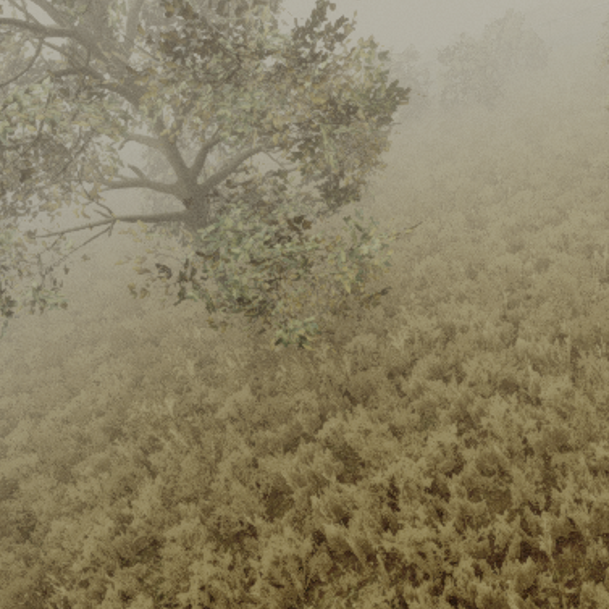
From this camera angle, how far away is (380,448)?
542 cm

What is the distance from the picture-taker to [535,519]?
4.52m

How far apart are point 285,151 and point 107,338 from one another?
6978 mm

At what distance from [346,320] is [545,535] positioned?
4541 mm

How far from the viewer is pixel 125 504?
257 inches

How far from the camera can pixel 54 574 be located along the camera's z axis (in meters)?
6.28

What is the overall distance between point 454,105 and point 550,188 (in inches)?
468

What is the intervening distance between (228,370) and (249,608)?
13.0ft

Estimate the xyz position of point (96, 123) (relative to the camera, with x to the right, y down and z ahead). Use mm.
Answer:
(-2419, -2153, 6348)

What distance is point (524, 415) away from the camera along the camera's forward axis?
220 inches

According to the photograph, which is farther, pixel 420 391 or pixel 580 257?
pixel 580 257

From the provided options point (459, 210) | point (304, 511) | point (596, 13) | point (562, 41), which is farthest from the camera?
point (596, 13)

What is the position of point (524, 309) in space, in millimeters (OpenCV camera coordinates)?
(3264, 63, 7323)

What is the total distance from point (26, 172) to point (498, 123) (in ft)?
47.0

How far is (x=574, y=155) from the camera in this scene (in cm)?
1132

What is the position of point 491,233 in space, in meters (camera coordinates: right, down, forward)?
(3.56, -1.35, 9.36)

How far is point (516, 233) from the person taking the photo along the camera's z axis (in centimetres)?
930

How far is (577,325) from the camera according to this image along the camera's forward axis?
6305 mm

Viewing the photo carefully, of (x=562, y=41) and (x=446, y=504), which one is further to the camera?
(x=562, y=41)

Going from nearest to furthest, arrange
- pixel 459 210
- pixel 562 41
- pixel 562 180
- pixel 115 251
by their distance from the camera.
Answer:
pixel 562 180, pixel 459 210, pixel 115 251, pixel 562 41

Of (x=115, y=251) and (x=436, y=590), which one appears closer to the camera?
(x=436, y=590)

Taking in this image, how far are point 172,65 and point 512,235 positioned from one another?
6.47 m

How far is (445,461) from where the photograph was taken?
17.4 feet
